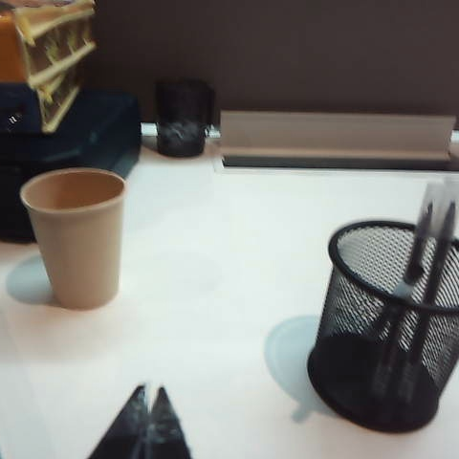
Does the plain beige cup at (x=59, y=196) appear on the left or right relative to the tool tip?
Left, as far as I can tell.

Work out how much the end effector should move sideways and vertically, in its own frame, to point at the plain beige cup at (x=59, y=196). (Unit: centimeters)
It's 10cm left and 7cm down in the gripper's frame.

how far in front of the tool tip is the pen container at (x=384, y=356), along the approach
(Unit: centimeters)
It's 11cm.

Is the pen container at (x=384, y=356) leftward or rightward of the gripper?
Right, as far as I can tell.

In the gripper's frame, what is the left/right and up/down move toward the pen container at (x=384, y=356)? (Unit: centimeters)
Aligning the claw with the pen container at (x=384, y=356) in the gripper frame takes 11cm right and 10cm down.

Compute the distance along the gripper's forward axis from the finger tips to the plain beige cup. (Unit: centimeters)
That'd be 25cm.

